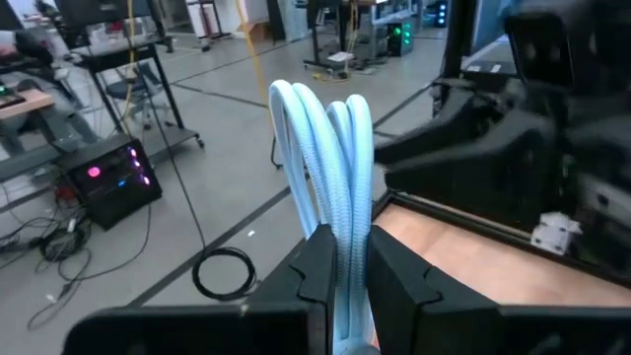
Give me the depth of the spot at [393, 255]. Give it in metres. Answer in JSON.
Answer: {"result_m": 0.08}
what is distance of the spot at [190, 115] to the camera
Give it in metres. Answer in JSON.
Answer: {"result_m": 3.78}
Which is nearer to us in this shot, the spot at [361, 39] or the spot at [200, 182]? Answer in JSON.
Answer: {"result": "spot at [200, 182]"}
